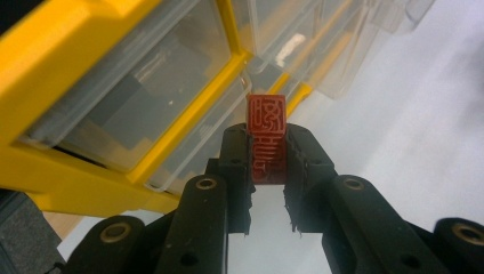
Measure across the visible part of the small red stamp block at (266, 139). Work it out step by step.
True size ≈ 3.9 cm
Opposite edges: (266, 95), (266, 183)
Apparent size = 183 − 95 = 88 px
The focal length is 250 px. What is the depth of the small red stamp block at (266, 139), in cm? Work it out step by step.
Distance from the camera = focal length × true size / apparent size = 250 × 3.9 / 88 = 11.1 cm
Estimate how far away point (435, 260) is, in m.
0.048
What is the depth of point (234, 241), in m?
0.340
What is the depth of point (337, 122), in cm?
37.9
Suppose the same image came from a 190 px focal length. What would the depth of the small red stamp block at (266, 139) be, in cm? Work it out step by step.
Distance from the camera = focal length × true size / apparent size = 190 × 3.9 / 88 = 8.4 cm
